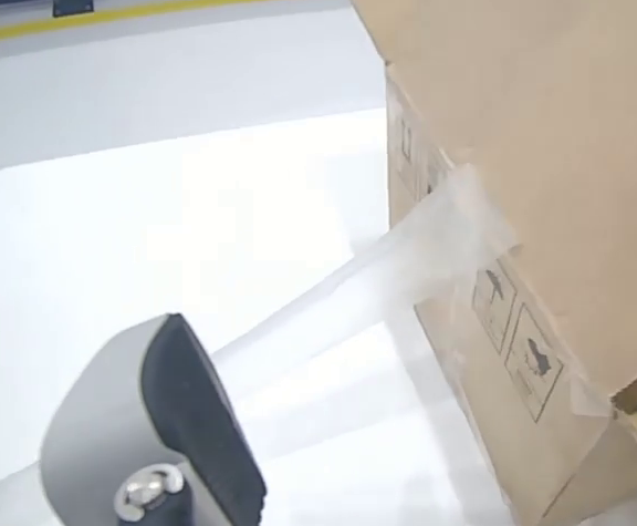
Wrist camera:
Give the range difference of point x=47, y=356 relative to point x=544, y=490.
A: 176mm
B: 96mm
A
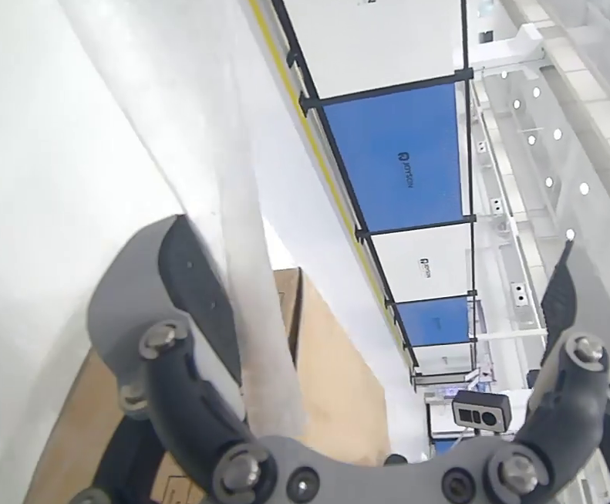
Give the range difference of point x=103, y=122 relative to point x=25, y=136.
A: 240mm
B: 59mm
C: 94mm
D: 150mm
B
